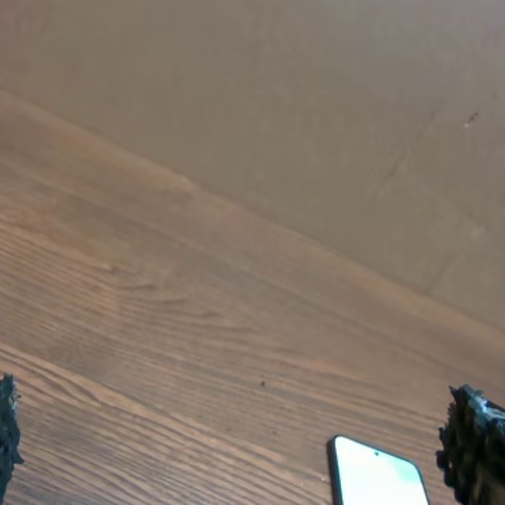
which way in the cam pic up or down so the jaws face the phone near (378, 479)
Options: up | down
down

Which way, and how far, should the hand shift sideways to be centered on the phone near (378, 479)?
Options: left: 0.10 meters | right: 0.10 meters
right: 0.10 meters

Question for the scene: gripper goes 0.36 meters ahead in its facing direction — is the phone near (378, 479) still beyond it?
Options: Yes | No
No

